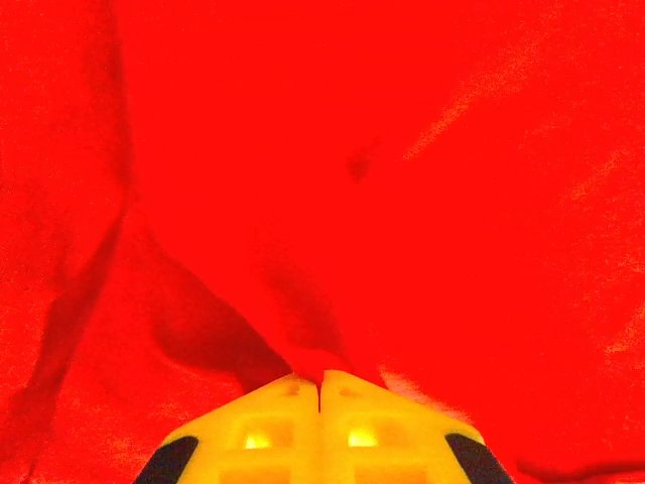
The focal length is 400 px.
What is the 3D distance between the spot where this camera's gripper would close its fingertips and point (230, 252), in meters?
0.04

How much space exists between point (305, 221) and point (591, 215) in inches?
4.13

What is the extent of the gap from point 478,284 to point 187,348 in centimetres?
9.5

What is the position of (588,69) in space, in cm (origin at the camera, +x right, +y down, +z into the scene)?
(8.7, -5.6, 12.6)

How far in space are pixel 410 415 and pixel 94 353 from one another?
8.6 centimetres

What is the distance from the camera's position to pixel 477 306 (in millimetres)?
135

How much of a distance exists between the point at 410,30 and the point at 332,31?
0.075ft

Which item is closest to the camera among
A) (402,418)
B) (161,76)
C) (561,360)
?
(402,418)

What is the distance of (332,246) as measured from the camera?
0.371 feet

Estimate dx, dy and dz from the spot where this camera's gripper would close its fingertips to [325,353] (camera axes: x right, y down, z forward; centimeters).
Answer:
(0.2, -0.4, 2.0)

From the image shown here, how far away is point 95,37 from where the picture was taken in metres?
0.09

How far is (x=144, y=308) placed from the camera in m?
0.11

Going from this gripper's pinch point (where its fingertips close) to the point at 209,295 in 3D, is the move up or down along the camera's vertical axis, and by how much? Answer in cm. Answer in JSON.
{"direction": "up", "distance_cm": 2.1}

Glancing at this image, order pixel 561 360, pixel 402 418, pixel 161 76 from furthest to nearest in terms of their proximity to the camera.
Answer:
pixel 561 360, pixel 161 76, pixel 402 418

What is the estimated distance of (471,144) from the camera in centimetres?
12.1

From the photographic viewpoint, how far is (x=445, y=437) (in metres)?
0.06

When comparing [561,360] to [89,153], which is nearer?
[89,153]

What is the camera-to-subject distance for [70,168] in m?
0.10

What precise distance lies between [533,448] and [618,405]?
1.68 inches

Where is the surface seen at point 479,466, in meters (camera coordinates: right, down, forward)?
(0.023, 0.031, 0.055)

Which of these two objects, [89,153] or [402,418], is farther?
[89,153]

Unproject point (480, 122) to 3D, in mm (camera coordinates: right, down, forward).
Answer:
(50, -37, 120)

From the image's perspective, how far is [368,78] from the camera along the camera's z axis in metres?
0.11

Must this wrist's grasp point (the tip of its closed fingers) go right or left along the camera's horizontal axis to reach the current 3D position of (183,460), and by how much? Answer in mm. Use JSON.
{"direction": "left", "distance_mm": 20}

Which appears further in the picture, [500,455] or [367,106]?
[500,455]

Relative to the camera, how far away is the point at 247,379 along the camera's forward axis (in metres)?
0.11

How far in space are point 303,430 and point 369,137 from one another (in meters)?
0.08
